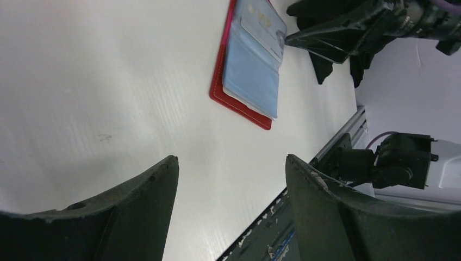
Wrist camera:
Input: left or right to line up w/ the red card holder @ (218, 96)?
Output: Left, judging by the image.
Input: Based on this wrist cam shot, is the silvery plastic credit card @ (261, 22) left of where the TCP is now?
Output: No
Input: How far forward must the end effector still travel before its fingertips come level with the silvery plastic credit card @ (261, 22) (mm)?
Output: 192 mm forward.
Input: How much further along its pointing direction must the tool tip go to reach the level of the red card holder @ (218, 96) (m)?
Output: 0.089 m in the pointing direction.
